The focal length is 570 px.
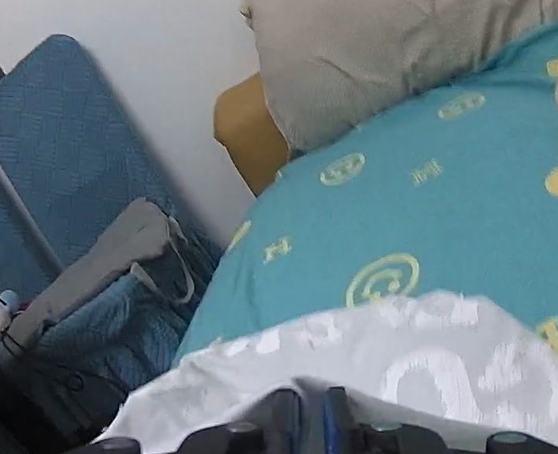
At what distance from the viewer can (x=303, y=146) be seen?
104.6cm

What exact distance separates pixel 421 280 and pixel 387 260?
0.227ft

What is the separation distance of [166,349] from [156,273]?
0.140 m

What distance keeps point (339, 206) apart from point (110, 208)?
76.5 centimetres

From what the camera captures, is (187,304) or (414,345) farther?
(187,304)

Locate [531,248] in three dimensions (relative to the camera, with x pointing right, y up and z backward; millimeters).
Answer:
(195, -15, -413)

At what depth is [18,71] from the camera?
1.250 meters

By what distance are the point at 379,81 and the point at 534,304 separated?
66.3 centimetres

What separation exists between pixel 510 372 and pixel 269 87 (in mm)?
869

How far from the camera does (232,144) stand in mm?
1142

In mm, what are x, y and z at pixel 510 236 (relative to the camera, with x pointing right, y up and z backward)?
(189, -6, -442)

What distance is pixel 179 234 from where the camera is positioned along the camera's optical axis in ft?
3.759

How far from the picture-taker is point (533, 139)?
0.582 meters

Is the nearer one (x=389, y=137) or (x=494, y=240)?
(x=494, y=240)

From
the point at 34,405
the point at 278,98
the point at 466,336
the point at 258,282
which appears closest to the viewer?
the point at 466,336

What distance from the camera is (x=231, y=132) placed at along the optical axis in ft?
3.725

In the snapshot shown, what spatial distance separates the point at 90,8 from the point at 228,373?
1.138 meters

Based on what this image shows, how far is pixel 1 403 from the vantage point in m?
0.763

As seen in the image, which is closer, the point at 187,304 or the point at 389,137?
the point at 389,137

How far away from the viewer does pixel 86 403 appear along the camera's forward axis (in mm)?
1063

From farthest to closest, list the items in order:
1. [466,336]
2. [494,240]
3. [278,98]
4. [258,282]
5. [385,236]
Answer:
[278,98]
[258,282]
[385,236]
[494,240]
[466,336]

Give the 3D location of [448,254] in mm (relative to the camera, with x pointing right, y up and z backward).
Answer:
(146, -23, -477)

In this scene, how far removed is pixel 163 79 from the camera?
49.15 inches
